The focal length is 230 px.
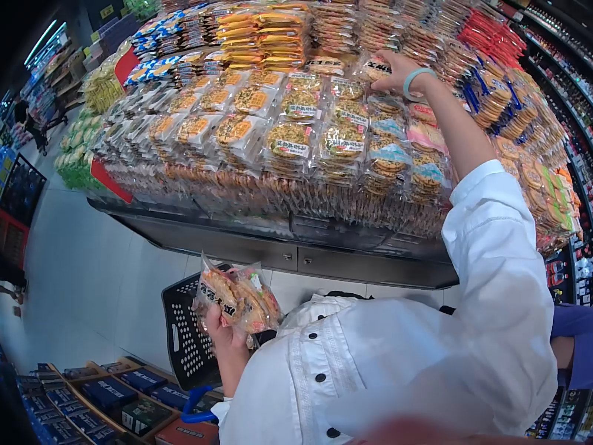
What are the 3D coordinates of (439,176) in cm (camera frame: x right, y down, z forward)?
(26.4, -9.0, 36.3)

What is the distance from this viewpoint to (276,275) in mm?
1460

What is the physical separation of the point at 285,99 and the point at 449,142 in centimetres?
30.8

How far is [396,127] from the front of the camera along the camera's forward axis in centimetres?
40.0

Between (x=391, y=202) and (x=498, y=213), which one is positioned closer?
(x=498, y=213)

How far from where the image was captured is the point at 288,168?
1.381 feet

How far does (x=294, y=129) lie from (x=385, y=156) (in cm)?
16.7

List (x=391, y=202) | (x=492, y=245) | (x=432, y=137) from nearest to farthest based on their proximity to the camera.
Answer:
(x=492, y=245)
(x=432, y=137)
(x=391, y=202)

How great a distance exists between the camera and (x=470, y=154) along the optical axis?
9.56 inches

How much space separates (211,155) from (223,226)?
1.451 ft

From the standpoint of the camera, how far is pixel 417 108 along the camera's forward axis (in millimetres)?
417

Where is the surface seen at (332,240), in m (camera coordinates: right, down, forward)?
(0.119, 0.058, 0.745)

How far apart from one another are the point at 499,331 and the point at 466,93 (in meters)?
0.58

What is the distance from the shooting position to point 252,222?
2.446 feet

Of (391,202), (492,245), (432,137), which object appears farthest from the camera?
(391,202)

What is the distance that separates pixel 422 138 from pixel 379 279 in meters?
1.05

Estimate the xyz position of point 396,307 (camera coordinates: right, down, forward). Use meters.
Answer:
(0.118, 0.101, 0.242)

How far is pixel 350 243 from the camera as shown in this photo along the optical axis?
0.74m

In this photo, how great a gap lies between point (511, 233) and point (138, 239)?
5.946 feet

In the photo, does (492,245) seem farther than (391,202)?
No

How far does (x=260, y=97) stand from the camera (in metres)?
0.41

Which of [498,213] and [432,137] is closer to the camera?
[498,213]

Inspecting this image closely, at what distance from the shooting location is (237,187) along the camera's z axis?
506mm
